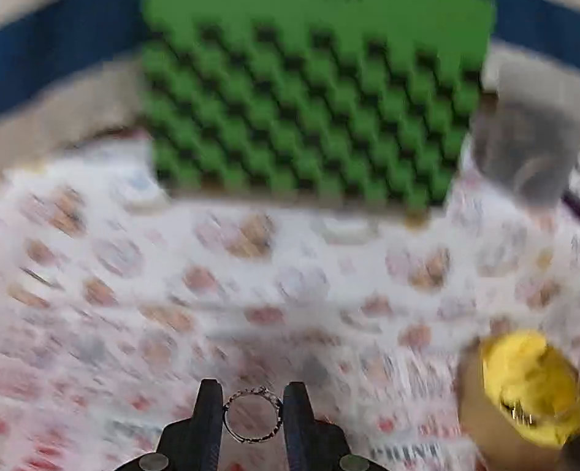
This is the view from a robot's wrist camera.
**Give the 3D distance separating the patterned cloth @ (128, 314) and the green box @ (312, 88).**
Just about 22.4 cm.

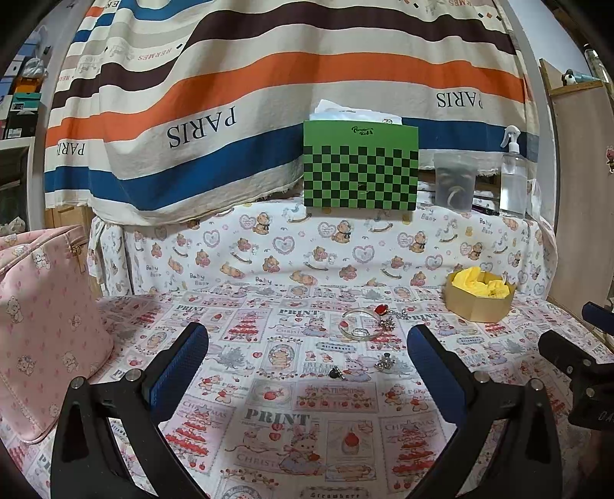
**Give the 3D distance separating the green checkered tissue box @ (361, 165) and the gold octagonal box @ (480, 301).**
Just about 26.3 cm.

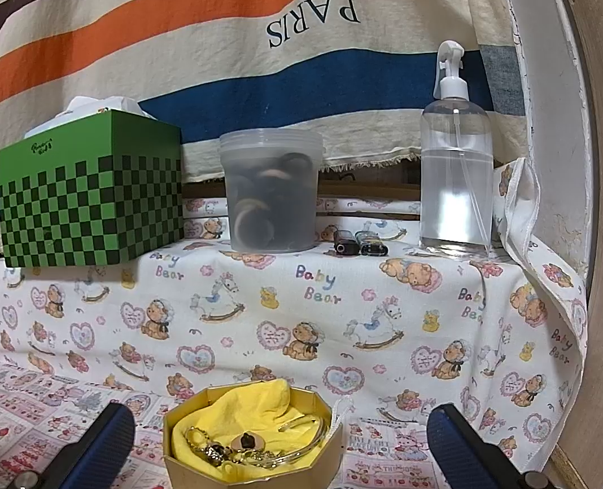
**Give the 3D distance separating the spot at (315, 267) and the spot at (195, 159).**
Just about 20.1 cm.

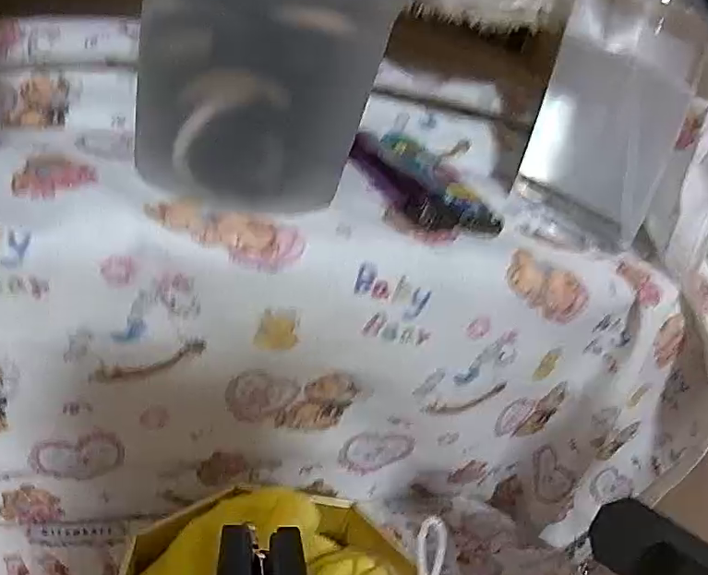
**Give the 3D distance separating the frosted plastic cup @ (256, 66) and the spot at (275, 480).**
Just about 17.3 cm.

